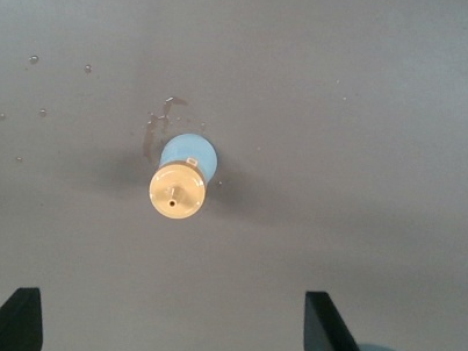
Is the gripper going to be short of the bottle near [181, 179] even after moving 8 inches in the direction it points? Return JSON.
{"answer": true}
